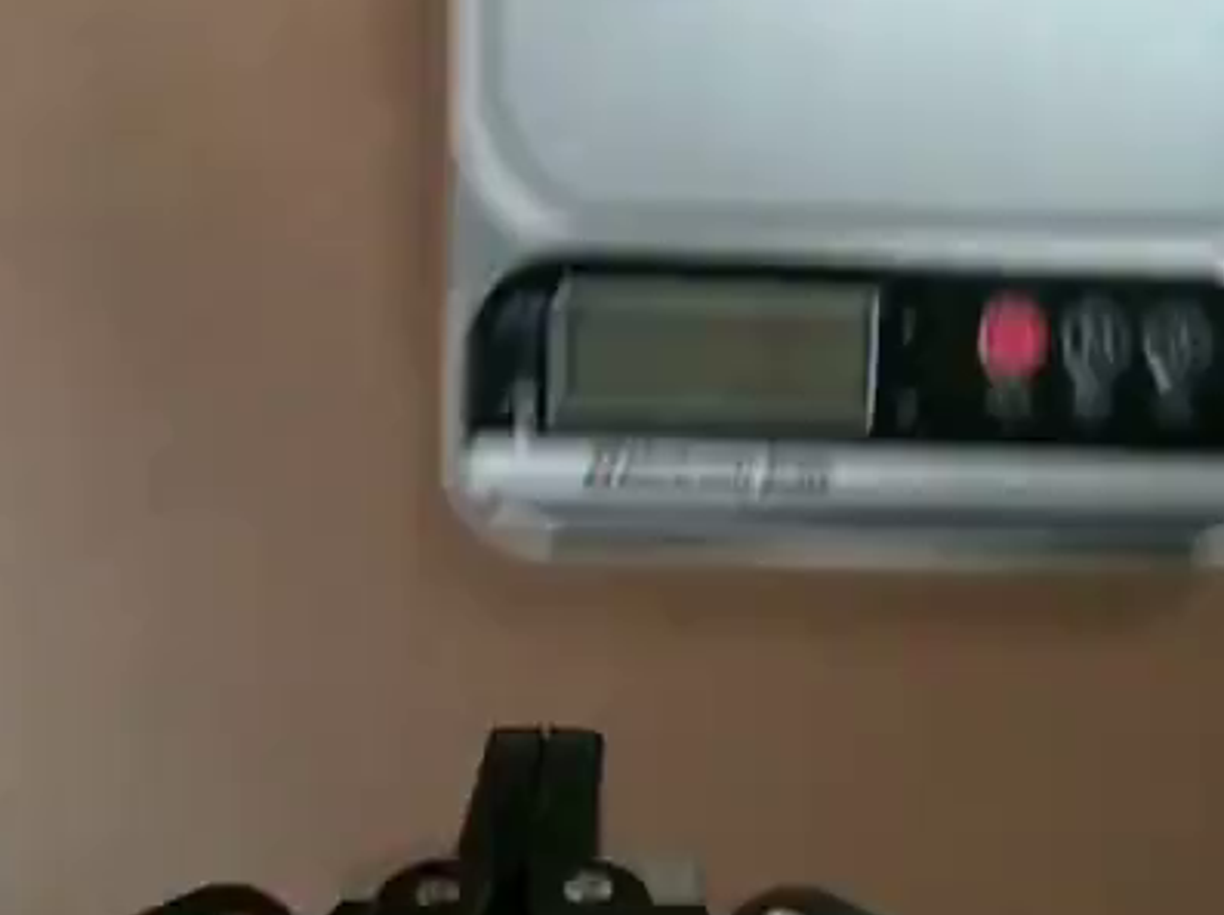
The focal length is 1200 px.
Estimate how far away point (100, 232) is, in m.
0.219
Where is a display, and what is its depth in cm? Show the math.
Pixel: (652, 355)
Endpoints: (550, 353), (870, 357)
Span in the image = √((870 - 550)² + (357 - 353)²) = 320 px
Real span ≈ 5.4 cm
Distance = focal length · real span / span in the image = 1200 · 5.4 / 320 = 20.2 cm
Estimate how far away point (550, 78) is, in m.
0.184
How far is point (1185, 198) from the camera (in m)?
0.188
